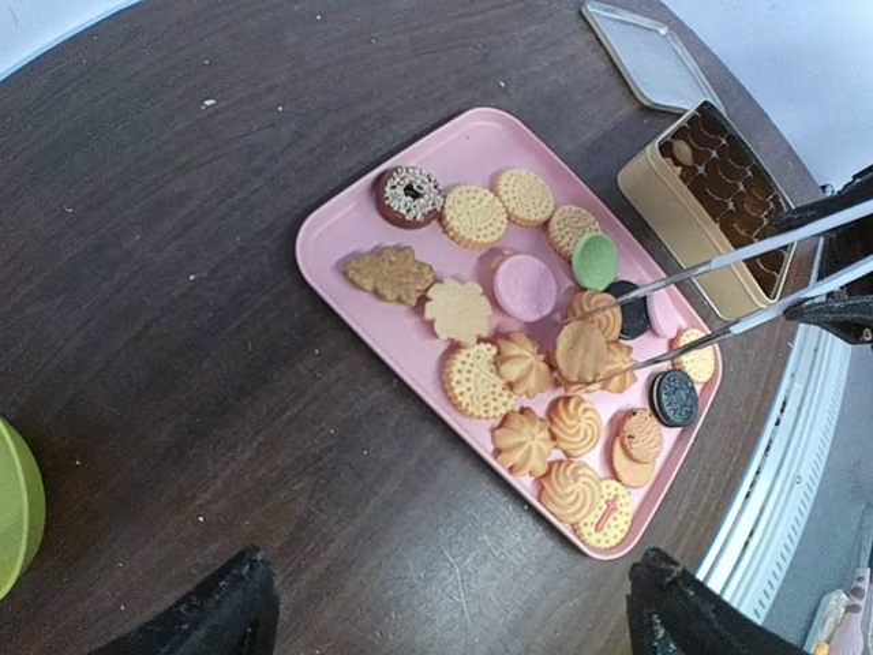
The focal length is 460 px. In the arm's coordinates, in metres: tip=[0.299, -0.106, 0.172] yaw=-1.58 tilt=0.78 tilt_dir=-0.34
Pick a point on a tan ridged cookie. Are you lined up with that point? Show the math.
Tan ridged cookie: pixel (474, 212)
Going straight down, the gripper lands at: (365, 519)
Offset right in the image: about 0.062 m
Offset up in the image: about 0.199 m
Image right, in the arm's axes = (cos(yaw), sin(yaw)) = (cos(-1.58), sin(-1.58)) = (-0.009, -1.000)
Image up, in the arm's axes = (-sin(yaw), cos(yaw)) = (1.000, -0.009)
Move = offset right * image right + offset up * image up = 0.062 * (-0.009, -1.000) + 0.199 * (1.000, -0.009) = (0.198, -0.064) m
Target = tip + move = (0.299, -0.106) + (0.198, -0.064) = (0.497, -0.170) m
Length of the move = sqrt(0.198^2 + (-0.064)^2) = 0.208 m
Lined up (within 0.02 m)? 0.208 >= 0.02, so no
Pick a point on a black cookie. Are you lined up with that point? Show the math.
Black cookie: pixel (671, 392)
Going straight down, the gripper lands at: (365, 519)
Offset right in the image: about 0.225 m
Offset up in the image: about 0.082 m
Image right, in the arm's axes = (cos(yaw), sin(yaw)) = (cos(-1.58), sin(-1.58)) = (-0.009, -1.000)
Image up, in the arm's axes = (-sin(yaw), cos(yaw)) = (1.000, -0.009)
Move = offset right * image right + offset up * image up = 0.225 * (-0.009, -1.000) + 0.082 * (1.000, -0.009) = (0.080, -0.226) m
Target = tip + move = (0.299, -0.106) + (0.080, -0.226) = (0.379, -0.332) m
Length of the move = sqrt(0.080^2 + (-0.226)^2) = 0.240 m
Lined up (within 0.02 m)? 0.240 >= 0.02, so no
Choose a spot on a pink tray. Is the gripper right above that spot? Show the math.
Pink tray: pixel (486, 142)
Going straight down, the gripper lands at: (365, 519)
Offset right in the image: about 0.077 m
Offset up in the image: about 0.275 m
Image right, in the arm's axes = (cos(yaw), sin(yaw)) = (cos(-1.58), sin(-1.58)) = (-0.009, -1.000)
Image up, in the arm's axes = (-sin(yaw), cos(yaw)) = (1.000, -0.009)
Move = offset right * image right + offset up * image up = 0.077 * (-0.009, -1.000) + 0.275 * (1.000, -0.009) = (0.274, -0.079) m
Target = tip + move = (0.299, -0.106) + (0.274, -0.079) = (0.573, -0.185) m
Length of the move = sqrt(0.274^2 + (-0.079)^2) = 0.285 m
Lined up (within 0.02 m)? 0.285 >= 0.02, so no
